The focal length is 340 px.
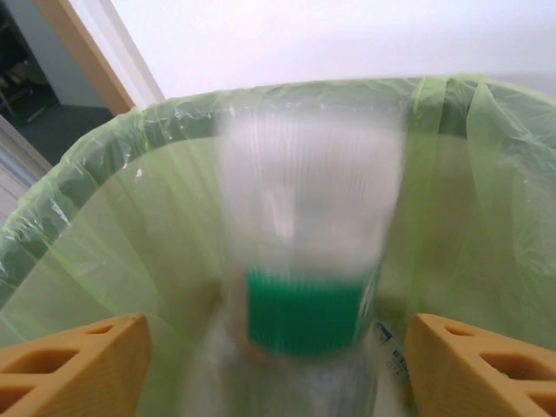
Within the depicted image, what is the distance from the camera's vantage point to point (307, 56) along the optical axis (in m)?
0.315

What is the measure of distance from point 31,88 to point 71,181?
3771 mm

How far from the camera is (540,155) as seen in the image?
0.370 ft

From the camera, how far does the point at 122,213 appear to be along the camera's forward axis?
207mm

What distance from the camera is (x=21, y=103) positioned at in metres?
3.113

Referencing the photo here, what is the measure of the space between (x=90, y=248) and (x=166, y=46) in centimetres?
27.5

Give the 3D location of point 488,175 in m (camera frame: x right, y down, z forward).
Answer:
(0.088, -0.013, 0.141)

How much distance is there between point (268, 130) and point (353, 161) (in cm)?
4.9

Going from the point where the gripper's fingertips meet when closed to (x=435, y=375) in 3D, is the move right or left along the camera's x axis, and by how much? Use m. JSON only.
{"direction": "right", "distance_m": 0.036}

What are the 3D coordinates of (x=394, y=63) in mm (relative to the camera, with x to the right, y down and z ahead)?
(100, -120, 286)

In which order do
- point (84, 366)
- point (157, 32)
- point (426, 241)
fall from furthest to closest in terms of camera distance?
point (157, 32), point (426, 241), point (84, 366)

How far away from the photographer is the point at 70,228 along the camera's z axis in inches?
7.15

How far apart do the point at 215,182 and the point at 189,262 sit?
7.5 centimetres

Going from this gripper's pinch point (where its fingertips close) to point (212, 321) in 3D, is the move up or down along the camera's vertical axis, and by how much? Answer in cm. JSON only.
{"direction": "down", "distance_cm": 6.7}

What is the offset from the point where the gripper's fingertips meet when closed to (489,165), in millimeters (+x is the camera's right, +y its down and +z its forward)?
(87, -51, 45)

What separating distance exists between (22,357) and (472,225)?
17.9 cm

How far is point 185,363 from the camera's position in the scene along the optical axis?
0.887ft

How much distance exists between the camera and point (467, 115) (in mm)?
141

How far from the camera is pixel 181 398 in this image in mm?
266

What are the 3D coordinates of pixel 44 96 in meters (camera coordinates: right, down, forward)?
(-2.133, -1.010, 3.128)

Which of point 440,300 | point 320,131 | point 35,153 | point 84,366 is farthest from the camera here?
point 35,153

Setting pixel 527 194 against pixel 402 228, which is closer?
pixel 527 194

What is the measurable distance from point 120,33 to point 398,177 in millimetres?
370

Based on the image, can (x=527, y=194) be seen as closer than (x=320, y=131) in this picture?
Yes

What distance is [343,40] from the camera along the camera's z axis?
0.289m

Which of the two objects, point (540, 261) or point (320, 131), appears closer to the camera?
point (540, 261)

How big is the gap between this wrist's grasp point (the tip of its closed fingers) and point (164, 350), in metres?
0.186
